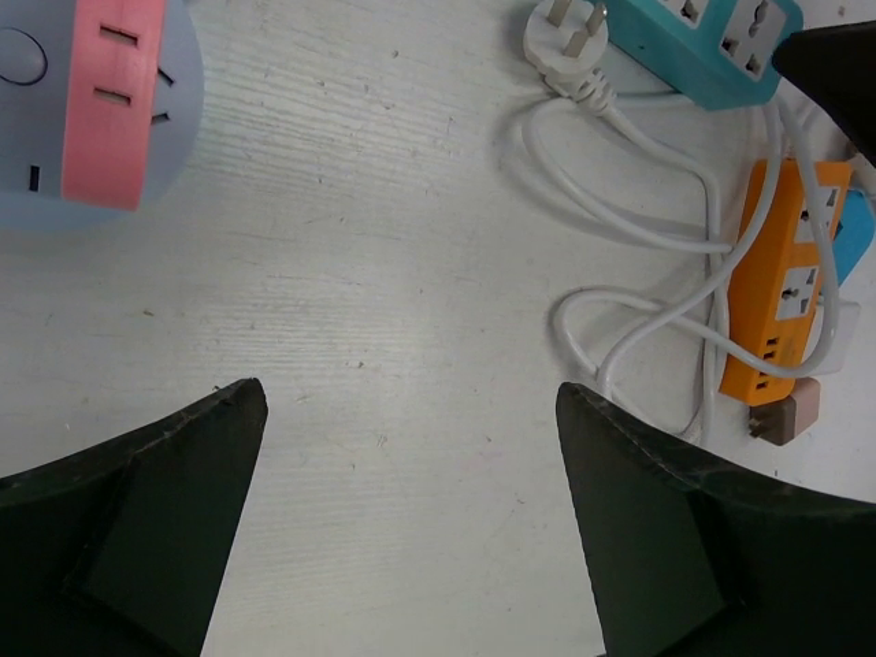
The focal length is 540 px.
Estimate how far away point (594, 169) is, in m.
0.283
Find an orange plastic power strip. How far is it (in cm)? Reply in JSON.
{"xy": [776, 279], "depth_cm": 32.9}
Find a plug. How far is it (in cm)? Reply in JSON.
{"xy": [567, 30], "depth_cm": 22.7}
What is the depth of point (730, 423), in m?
0.407
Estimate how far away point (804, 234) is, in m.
0.326
